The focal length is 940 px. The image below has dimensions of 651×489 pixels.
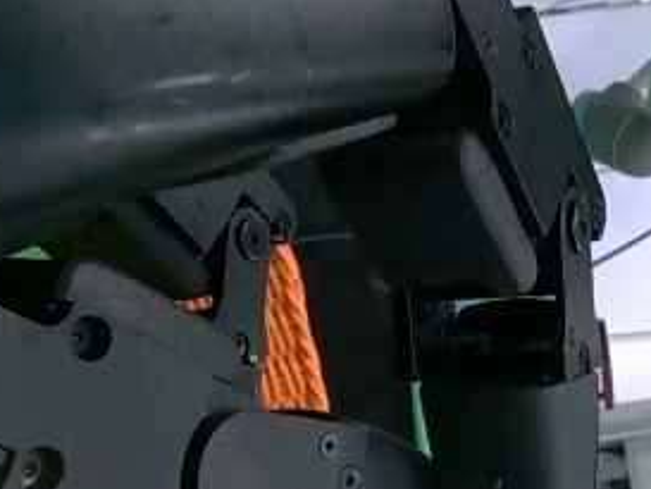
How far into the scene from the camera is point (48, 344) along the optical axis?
9.4cm

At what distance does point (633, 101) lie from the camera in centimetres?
152.5

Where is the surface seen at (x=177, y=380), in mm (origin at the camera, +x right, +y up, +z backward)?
(-17, -16, -113)

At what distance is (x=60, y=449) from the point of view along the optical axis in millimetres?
96

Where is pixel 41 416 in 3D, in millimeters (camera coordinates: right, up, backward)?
(-27, -17, -93)

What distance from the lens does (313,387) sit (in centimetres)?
48.3

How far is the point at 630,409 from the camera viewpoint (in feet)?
5.396

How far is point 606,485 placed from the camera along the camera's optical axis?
1499mm

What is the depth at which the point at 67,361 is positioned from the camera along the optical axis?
0.096 m

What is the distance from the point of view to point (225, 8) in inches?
3.10

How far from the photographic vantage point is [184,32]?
7.6 cm
